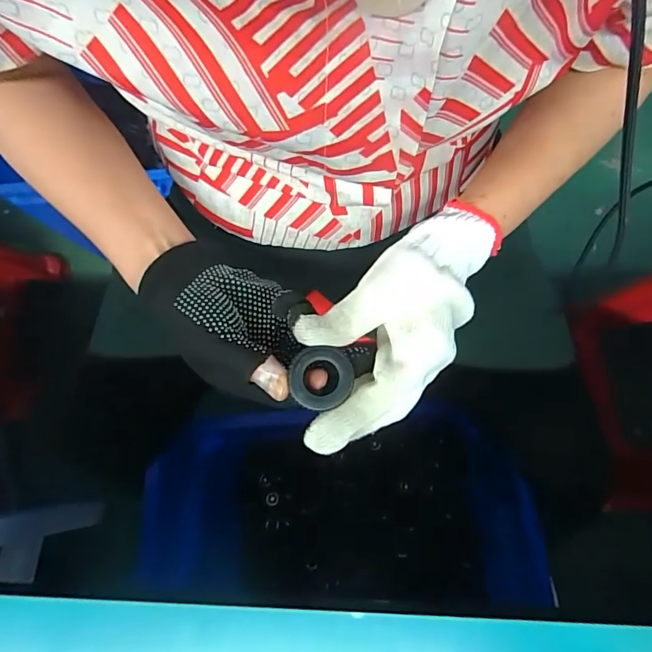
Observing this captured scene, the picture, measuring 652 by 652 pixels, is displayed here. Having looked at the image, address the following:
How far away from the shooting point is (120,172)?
313mm

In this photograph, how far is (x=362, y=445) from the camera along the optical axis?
860 mm

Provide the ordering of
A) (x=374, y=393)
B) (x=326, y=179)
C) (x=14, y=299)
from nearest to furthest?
1. (x=374, y=393)
2. (x=326, y=179)
3. (x=14, y=299)

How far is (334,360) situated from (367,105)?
0.137 meters

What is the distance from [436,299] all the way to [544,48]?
0.145 metres

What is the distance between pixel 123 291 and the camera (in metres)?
0.516

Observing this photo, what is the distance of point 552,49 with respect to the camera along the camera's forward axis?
0.214 m

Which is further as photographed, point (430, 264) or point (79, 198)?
point (79, 198)

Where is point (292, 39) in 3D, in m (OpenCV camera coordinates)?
(-0.015, -0.134, 0.200)

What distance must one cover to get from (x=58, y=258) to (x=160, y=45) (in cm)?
108.0

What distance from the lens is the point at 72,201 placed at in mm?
303

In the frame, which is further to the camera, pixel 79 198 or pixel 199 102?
pixel 79 198

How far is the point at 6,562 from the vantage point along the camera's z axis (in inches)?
30.85

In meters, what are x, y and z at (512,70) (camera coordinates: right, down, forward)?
(0.099, -0.136, 0.218)

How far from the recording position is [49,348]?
1.072m

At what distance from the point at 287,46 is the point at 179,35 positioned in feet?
0.162

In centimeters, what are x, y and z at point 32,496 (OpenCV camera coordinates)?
(-60.2, 34.7, 99.0)

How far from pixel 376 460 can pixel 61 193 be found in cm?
69.9

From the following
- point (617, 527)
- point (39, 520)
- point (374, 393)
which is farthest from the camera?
point (39, 520)

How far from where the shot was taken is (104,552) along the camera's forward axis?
95.5 centimetres

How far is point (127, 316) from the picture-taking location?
1.651 ft

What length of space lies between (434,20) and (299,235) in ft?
0.613

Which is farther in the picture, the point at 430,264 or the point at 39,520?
the point at 39,520
